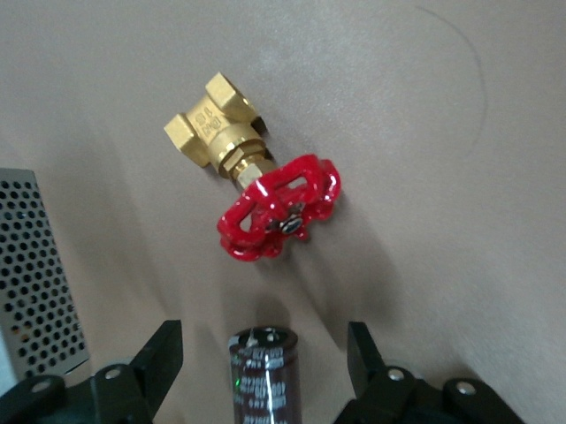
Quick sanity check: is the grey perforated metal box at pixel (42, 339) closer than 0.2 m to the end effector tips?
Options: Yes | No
Yes
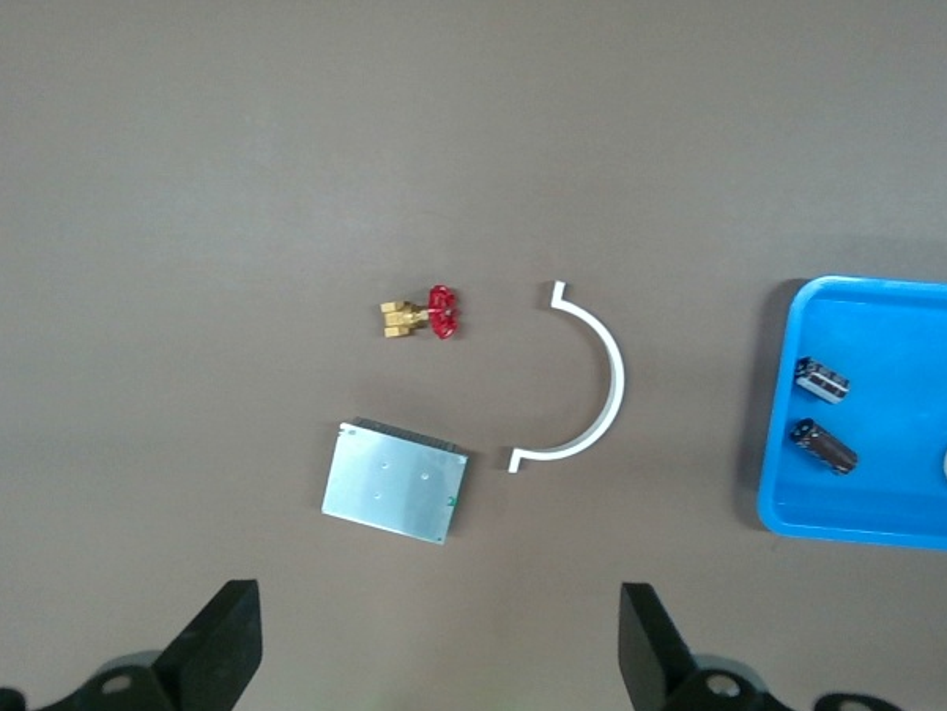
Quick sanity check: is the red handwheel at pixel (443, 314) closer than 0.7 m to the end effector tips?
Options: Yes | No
Yes
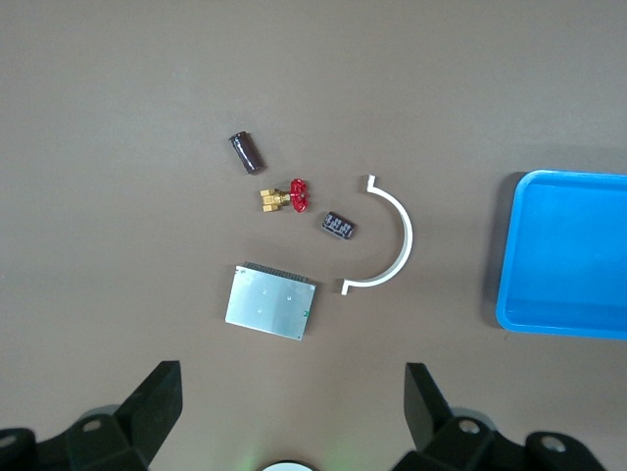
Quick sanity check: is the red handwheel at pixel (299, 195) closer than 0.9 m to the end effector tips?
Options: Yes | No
Yes
